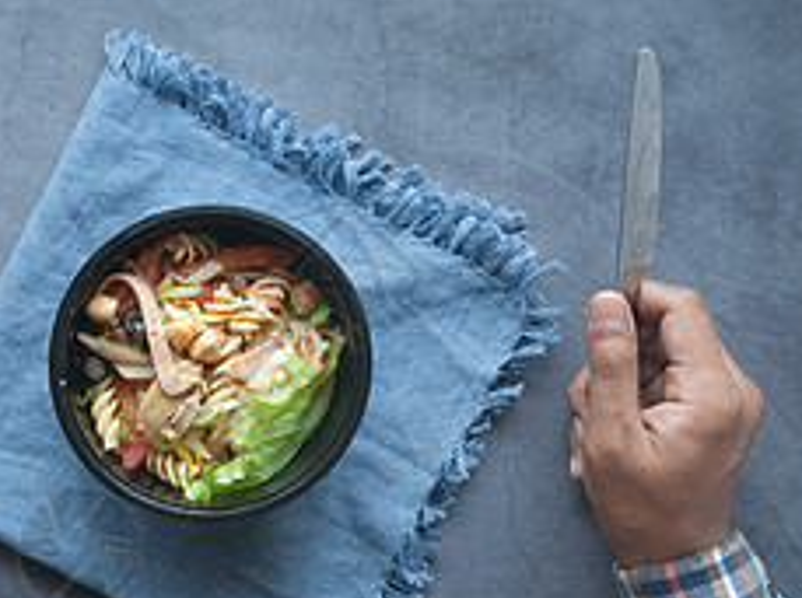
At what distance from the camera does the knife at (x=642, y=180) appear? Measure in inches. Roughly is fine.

27

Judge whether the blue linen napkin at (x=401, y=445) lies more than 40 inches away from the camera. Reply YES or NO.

NO

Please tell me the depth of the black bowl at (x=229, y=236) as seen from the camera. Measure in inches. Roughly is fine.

27

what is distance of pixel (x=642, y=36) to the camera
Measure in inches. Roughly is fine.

29

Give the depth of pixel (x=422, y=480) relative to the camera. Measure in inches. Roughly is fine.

29

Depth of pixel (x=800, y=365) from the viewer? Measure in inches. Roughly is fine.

29

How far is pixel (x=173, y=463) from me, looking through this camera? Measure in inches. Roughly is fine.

27

